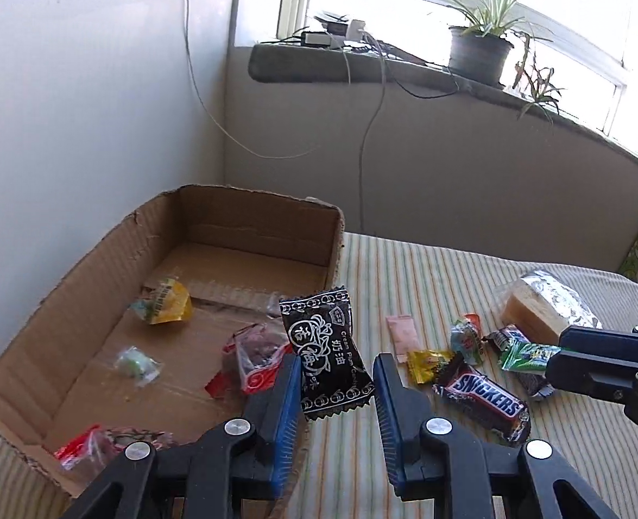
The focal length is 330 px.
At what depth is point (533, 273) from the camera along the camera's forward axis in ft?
0.889

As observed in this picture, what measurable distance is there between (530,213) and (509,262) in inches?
16.95

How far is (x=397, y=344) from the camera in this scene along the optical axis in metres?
0.242

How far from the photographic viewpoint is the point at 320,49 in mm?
546

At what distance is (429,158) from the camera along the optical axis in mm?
634

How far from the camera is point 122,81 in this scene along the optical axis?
0.934ft

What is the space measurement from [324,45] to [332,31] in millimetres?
39

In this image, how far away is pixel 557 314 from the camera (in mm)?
228

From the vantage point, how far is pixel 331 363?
11.9 cm

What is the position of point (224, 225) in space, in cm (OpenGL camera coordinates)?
(-9.0, 3.3, -30.9)

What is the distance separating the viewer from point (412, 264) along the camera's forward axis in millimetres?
332

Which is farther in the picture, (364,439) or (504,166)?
(504,166)

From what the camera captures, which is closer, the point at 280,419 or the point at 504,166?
the point at 280,419

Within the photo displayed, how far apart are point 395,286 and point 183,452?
256 mm

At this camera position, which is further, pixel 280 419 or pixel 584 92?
pixel 584 92

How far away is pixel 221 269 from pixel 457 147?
0.547 m

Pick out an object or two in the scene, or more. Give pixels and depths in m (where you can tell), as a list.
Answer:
- yellow packet (164, 302): 0.226 m
- green packet (529, 354)
- black candy packet (327, 351): 0.121 m
- plant (480, 47): 0.518 m
- open cardboard box (72, 351): 0.174 m
- small green candy (137, 365): 0.192 m

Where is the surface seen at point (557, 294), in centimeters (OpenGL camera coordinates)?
(22.1, -3.0, -25.1)
